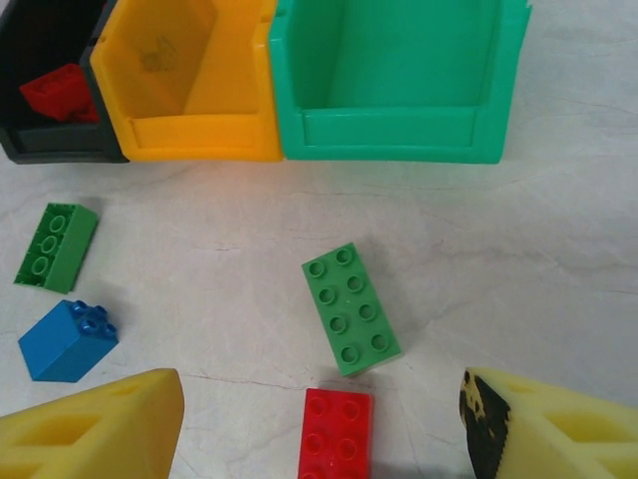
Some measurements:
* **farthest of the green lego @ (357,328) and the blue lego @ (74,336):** the blue lego
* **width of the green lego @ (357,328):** 3 cm
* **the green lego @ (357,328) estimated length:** 6 cm
